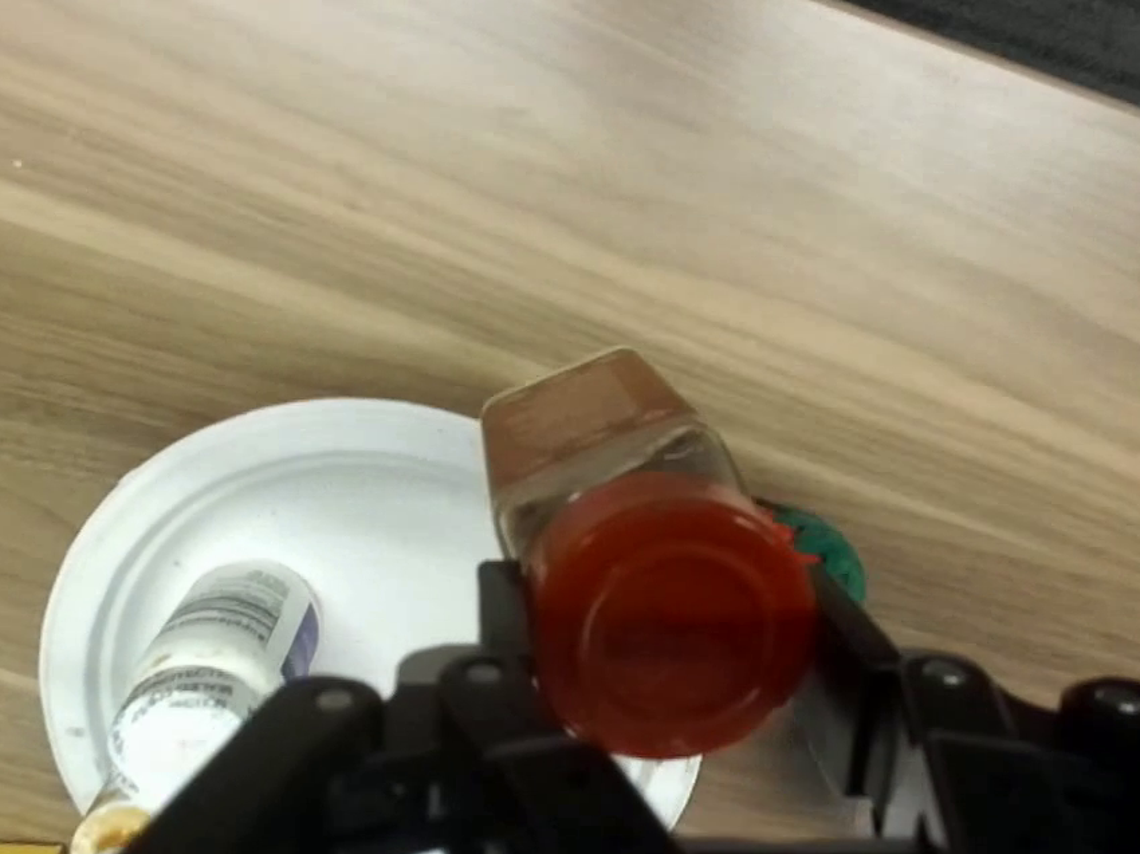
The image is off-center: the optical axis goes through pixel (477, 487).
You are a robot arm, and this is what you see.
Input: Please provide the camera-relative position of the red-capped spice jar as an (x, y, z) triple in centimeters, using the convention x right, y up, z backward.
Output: (2.8, -1.2, -14.6)
